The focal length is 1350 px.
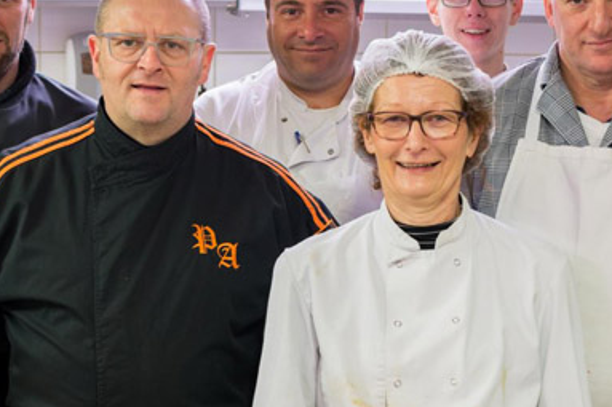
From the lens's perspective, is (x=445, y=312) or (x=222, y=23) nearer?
(x=445, y=312)

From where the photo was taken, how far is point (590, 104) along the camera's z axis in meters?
2.02

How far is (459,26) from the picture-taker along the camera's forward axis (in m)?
2.84

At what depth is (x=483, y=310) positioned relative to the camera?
170 centimetres

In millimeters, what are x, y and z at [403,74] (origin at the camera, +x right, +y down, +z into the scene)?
(124, -165, 1726)

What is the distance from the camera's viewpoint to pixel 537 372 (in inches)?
66.4

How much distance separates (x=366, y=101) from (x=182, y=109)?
0.91ft

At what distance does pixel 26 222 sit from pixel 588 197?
2.63 ft

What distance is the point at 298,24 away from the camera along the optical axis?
259 centimetres

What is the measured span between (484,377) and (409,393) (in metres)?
0.10

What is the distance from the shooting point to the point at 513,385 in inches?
65.9

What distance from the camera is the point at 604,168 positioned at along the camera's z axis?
1959 mm

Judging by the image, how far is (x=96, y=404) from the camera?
1.81 m

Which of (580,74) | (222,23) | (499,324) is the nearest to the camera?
(499,324)

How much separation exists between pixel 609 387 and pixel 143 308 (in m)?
0.68

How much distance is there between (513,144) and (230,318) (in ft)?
1.69

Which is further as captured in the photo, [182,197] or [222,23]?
[222,23]

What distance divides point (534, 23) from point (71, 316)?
243 centimetres

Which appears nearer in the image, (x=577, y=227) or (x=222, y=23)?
(x=577, y=227)

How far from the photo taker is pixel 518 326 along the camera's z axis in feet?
5.56

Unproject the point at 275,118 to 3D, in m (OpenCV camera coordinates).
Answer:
(-0.06, -0.16, 2.62)

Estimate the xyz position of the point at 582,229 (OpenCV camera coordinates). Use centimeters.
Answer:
(40, 4, 196)

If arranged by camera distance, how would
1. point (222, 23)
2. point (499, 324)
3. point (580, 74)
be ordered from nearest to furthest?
point (499, 324) → point (580, 74) → point (222, 23)
